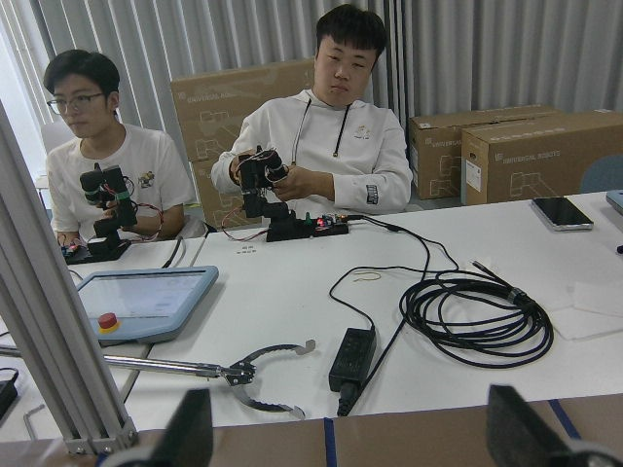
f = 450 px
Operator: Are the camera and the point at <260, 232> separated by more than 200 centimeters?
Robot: No.
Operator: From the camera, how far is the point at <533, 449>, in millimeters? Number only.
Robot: 115
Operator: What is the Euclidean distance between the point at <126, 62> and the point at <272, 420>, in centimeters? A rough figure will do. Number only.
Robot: 301
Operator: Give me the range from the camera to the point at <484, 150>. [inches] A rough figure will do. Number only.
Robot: 96
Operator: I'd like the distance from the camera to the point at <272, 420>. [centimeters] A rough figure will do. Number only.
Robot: 58
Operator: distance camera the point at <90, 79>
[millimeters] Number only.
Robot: 1143
